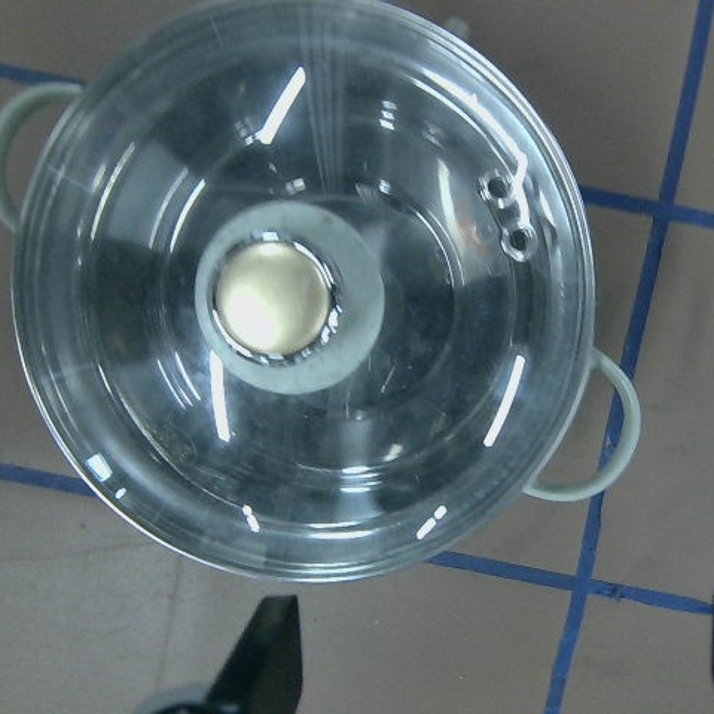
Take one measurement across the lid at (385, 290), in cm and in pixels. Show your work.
Physical size: about 24.1 cm
Edge pixels: (15, 290), (592, 290)
Size in pixels = 592 - 15 = 577 px
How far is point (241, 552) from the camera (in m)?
0.294
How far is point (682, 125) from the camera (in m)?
0.418
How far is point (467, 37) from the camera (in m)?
0.412
